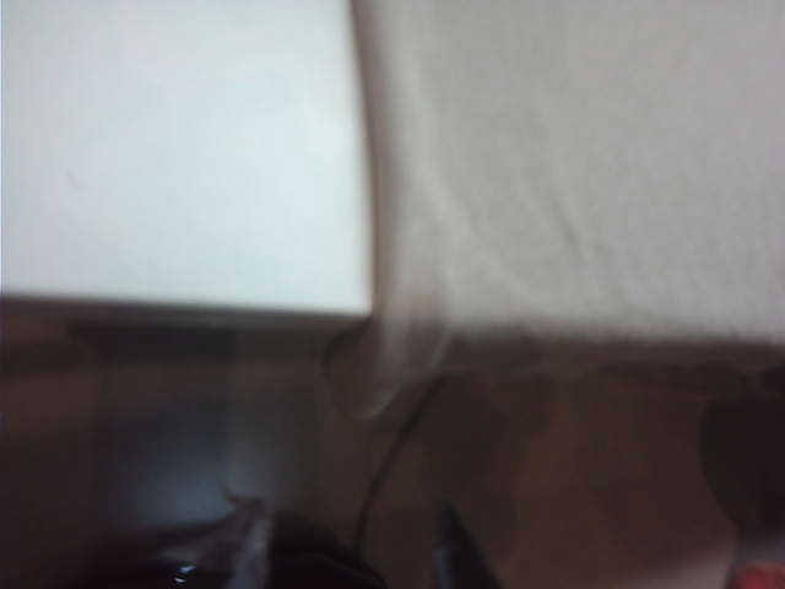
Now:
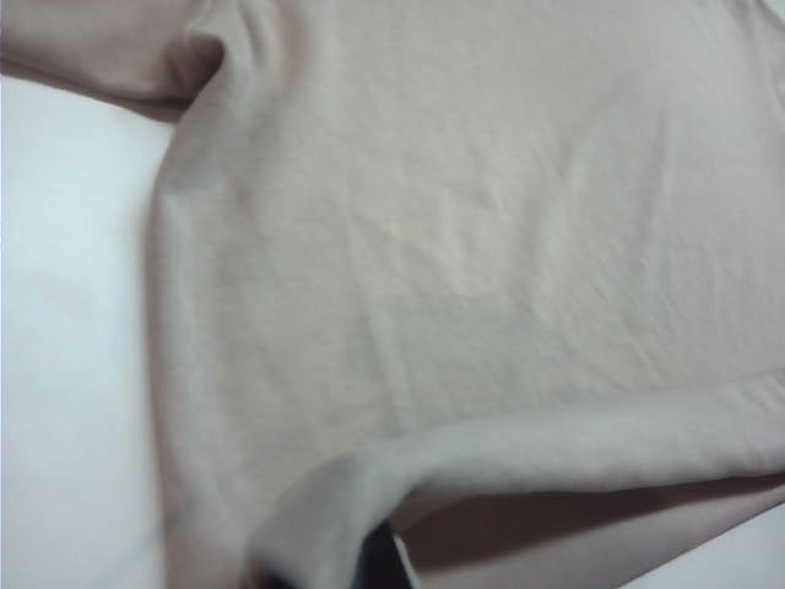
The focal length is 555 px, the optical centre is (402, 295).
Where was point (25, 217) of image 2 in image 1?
out of view
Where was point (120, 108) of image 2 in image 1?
out of view
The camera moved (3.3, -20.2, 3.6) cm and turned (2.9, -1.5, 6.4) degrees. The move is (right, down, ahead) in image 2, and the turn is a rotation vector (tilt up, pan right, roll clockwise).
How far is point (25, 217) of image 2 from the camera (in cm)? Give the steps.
Same point in image 1: out of view, so can't triangulate
Depth by eye ≈ 15.7 cm
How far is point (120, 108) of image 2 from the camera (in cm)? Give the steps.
Same point in image 1: out of view, so can't triangulate
Depth by eye ≈ 18.1 cm
